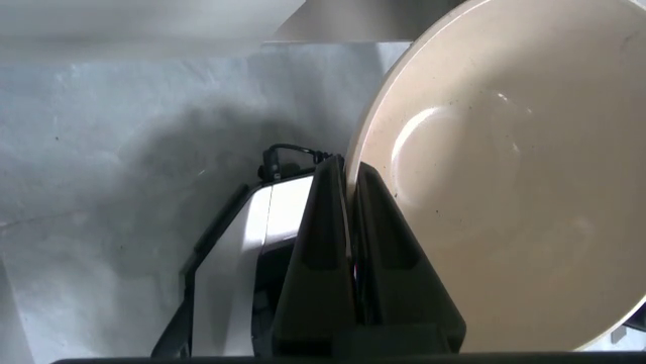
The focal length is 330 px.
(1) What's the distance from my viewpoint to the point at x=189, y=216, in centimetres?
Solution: I'd estimate 66.1 cm.
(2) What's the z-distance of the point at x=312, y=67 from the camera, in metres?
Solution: Maybe 0.748 m.
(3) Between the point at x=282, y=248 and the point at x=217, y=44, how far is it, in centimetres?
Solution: approx 32.1 cm
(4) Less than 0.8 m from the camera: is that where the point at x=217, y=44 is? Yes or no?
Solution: yes
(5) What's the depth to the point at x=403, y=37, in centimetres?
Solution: Roughly 70.5 cm from the viewpoint.
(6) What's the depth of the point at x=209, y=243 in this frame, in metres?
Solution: 0.474 m, roughly.
